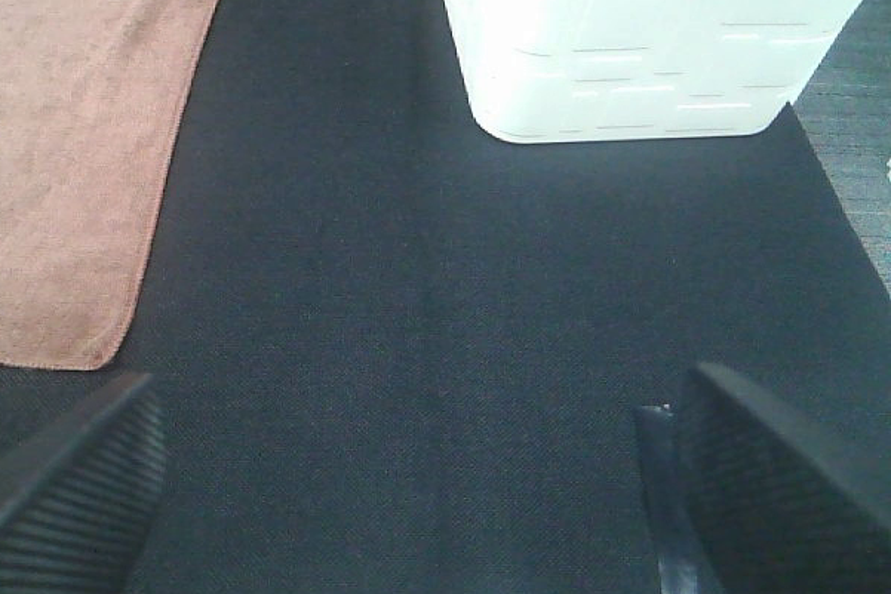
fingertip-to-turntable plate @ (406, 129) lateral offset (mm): Not in view
fingertips to the white bin @ (639, 34) (mm): 343
